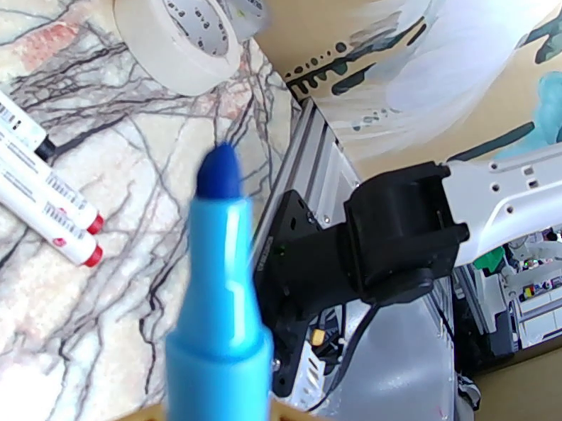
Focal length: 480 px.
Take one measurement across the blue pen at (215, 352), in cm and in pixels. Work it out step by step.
Physical span ≈ 1.3 cm
Opposite edges: (166, 353), (271, 351)
Apparent span = √((271 − 166)² + (353 − 351)²) = 105 px
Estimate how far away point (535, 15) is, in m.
0.47
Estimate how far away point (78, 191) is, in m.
0.26
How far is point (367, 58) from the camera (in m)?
0.58
